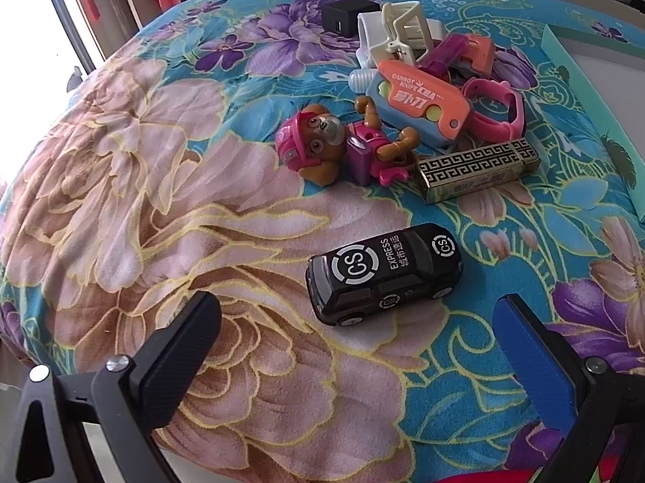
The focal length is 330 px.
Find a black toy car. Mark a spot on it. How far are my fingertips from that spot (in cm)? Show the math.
Where the fingertips would meet: pixel (354, 283), depth ≈ 13.1 cm
Black toy car: pixel (384, 273), depth ≈ 12.7 cm
Ahead = object depth - fingertip depth = 12.7 - 13.1 = -0.4 cm
Right of the fingertips ≈ 1.2 cm
Down from the fingertips ≈ -0.5 cm
Total distance = √(ahead² + right² + down²) = √((-0.4)² + 1.2² + (-0.5)²) = 1.4 cm
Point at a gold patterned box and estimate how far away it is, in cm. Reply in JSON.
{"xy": [479, 171], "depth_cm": 17.1}
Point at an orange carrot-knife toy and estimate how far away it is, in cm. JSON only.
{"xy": [418, 103], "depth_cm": 19.4}
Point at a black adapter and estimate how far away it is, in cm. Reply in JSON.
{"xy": [346, 14], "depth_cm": 28.5}
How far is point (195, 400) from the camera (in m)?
0.120
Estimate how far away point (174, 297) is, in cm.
15.1
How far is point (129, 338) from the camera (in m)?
0.136
